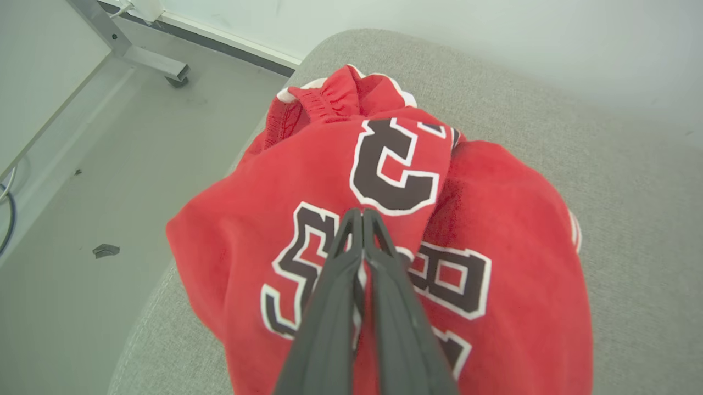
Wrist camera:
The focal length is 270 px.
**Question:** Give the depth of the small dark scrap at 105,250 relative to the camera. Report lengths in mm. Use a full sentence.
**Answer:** The distance between the lens and the small dark scrap at 105,250 is 532 mm.

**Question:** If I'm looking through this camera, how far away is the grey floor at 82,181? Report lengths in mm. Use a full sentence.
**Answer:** The grey floor at 82,181 lies at roughly 591 mm from the camera.

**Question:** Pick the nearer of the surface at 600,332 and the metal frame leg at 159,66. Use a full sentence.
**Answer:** Of the two, the surface at 600,332 and the metal frame leg at 159,66, the one nearest the camera is the surface at 600,332.

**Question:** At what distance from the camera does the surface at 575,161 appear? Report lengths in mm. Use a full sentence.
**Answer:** From the look of it, the surface at 575,161 is 242 mm from the camera.

